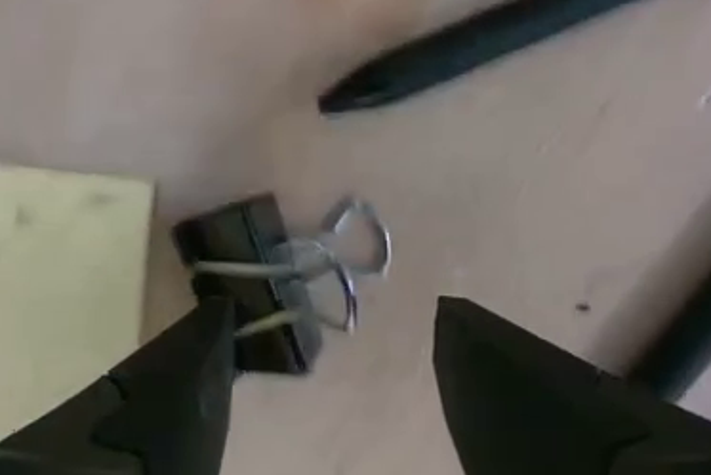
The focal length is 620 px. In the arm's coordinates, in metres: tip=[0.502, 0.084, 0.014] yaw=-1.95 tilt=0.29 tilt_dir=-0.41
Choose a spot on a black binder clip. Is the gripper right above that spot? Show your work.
Black binder clip: at (260, 287)
Where the gripper would land: (337, 307)
Offset right in the picture ≈ -0.015 m
Offset up in the picture ≈ 0.006 m
Picture right, in the arm's axes = (cos(yaw), sin(yaw)) = (cos(-1.95), sin(-1.95)) = (-0.370, -0.929)
Picture up, in the arm's axes = (-sin(yaw), cos(yaw)) = (0.929, -0.370)
Move = offset right × picture right + offset up × picture up = -0.015 × (-0.370, -0.929) + 0.006 × (0.929, -0.370) = (0.011, 0.012) m
Goal = tip + move = (0.502, 0.084) + (0.011, 0.012) = (0.513, 0.096) m
Length of the move = √(0.011² + 0.012²) = 0.016 m
Lined up (within 0.02 m)? 0.016 < 0.02, so yes
